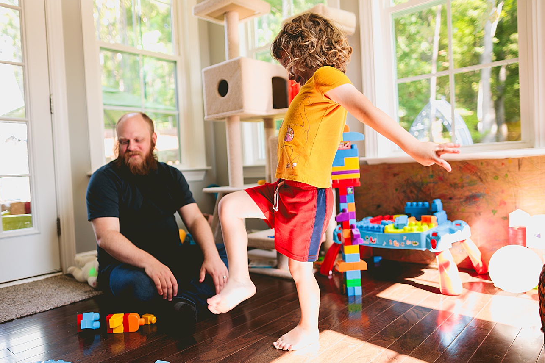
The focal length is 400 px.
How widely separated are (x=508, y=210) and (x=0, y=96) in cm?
291

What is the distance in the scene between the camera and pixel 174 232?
1.93 metres

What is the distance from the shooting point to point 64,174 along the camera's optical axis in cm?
256

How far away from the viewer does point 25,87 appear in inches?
95.2

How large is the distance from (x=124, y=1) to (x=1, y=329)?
7.84ft

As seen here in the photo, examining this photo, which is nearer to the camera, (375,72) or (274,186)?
(274,186)

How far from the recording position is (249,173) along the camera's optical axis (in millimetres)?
3314

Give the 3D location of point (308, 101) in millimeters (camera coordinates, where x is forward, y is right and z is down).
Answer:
(1222, 111, -245)

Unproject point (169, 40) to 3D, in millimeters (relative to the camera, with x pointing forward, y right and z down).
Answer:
(3293, -862, -1182)

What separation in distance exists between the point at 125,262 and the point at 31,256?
1189 millimetres

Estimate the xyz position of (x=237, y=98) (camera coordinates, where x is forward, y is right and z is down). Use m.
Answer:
(2.39, -0.21, -0.50)

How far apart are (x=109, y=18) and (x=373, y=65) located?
1.93 metres

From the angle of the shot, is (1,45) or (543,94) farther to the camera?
(1,45)

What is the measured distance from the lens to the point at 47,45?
2507mm

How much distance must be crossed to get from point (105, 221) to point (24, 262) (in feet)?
3.69

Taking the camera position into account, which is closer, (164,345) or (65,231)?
(164,345)

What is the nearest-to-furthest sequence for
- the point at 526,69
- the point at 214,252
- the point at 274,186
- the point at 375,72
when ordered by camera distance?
the point at 274,186 → the point at 214,252 → the point at 526,69 → the point at 375,72

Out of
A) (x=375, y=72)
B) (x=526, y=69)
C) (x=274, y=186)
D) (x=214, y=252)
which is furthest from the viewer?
(x=375, y=72)

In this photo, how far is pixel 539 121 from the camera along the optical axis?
199 centimetres

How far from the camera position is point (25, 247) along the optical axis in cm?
240

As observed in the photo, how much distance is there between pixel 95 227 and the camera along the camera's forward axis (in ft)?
5.55

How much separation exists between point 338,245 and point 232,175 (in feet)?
2.87

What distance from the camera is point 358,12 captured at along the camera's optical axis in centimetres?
257
